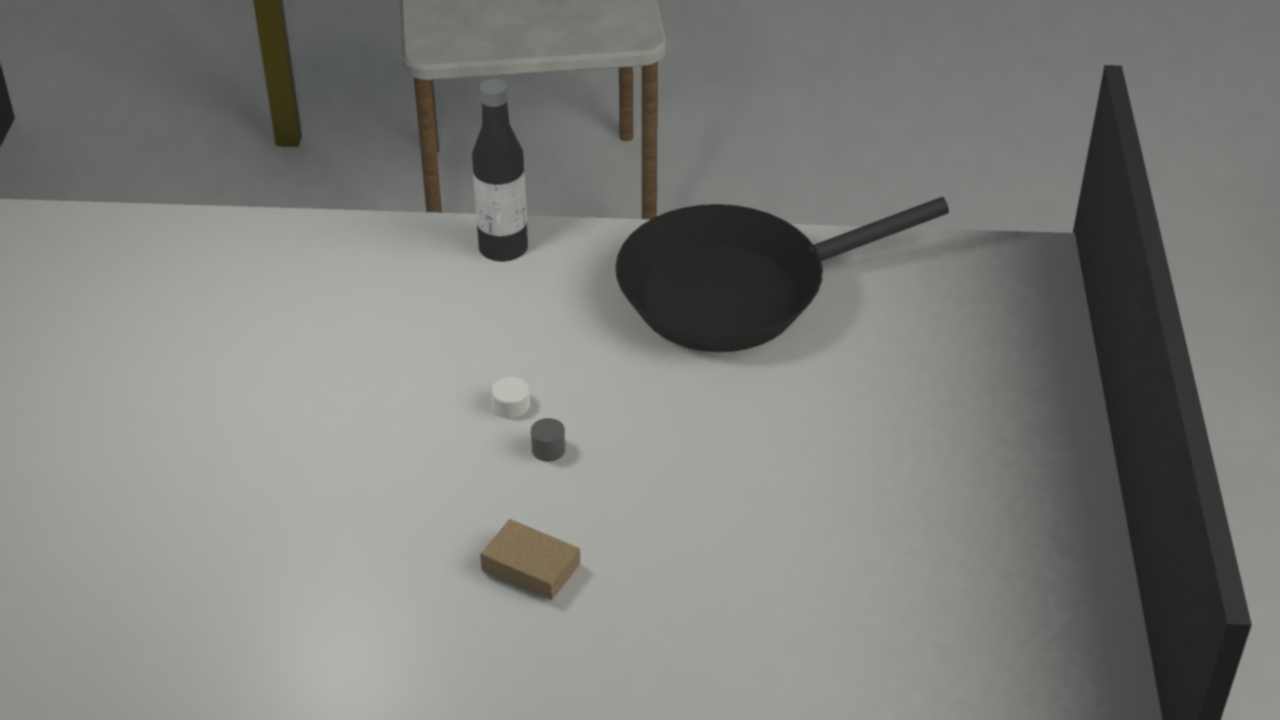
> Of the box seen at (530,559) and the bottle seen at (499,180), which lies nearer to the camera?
In this photo, of the box seen at (530,559) and the bottle seen at (499,180), the one closer to the camera is the box.
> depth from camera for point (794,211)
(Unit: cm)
The distance from the camera to point (794,211) is 366 centimeters.
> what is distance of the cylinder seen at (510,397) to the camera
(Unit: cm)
The camera is separated from the cylinder seen at (510,397) by 212 centimeters.
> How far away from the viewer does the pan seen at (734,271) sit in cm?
The distance between the lens and the pan seen at (734,271) is 231 centimeters.
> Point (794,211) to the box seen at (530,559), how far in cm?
Measured point to point, point (794,211) and the box seen at (530,559) are 182 centimeters apart.
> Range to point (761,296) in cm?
The estimated depth of point (761,296) from the camera is 228 centimeters.
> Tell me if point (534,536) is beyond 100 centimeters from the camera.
Yes
